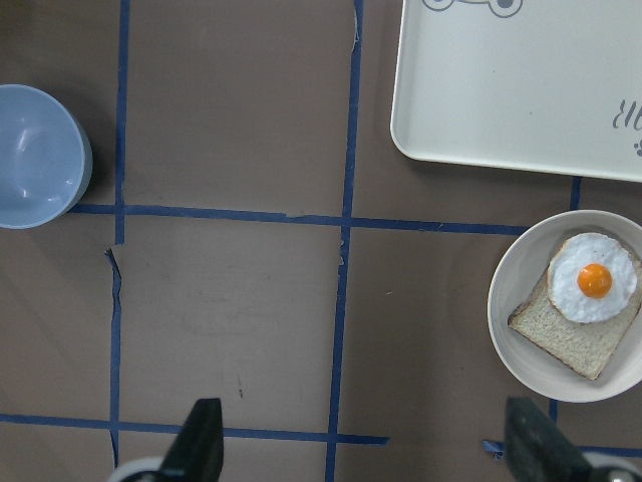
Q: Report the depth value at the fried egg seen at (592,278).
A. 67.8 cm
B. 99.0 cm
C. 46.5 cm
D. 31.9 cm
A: C. 46.5 cm
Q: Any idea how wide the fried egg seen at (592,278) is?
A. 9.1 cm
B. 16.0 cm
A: A. 9.1 cm
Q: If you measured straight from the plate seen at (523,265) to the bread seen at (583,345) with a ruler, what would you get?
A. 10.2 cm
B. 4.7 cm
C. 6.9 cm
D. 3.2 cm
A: A. 10.2 cm
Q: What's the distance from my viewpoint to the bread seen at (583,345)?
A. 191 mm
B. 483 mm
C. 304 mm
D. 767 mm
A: B. 483 mm
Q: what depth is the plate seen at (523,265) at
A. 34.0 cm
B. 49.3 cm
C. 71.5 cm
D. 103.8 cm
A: B. 49.3 cm
